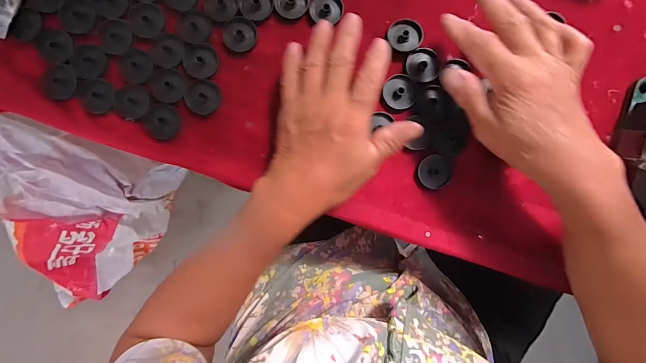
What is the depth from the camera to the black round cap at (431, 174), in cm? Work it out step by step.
Opposite edges: (415, 172), (452, 172)
True size across the line of sight ≈ 3.6 cm
Size in the image = 452 − 415 = 37 px
Focal length ≈ 330 px
Distance from the camera = focal length × true size ÷ size in the image = 330 × 3.6 ÷ 37 = 32.1 cm
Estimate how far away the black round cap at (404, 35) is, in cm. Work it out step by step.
Opposite edges: (385, 35), (423, 35)
True size across the line of sight ≈ 3.7 cm
Size in the image = 423 − 385 = 38 px
Distance from the camera = focal length × true size ÷ size in the image = 330 × 3.7 ÷ 38 = 32.1 cm
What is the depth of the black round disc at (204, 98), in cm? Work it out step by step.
Opposite edges: (183, 98), (220, 98)
True size across the line of sight ≈ 3.6 cm
Size in the image = 220 − 183 = 37 px
Distance from the camera = focal length × true size ÷ size in the image = 330 × 3.6 ÷ 37 = 32.1 cm
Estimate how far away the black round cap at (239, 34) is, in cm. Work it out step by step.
Opposite edges: (239, 16), (239, 53)
True size across the line of sight ≈ 3.6 cm
Size in the image = 53 − 16 = 37 px
Distance from the camera = focal length × true size ÷ size in the image = 330 × 3.6 ÷ 37 = 32.1 cm
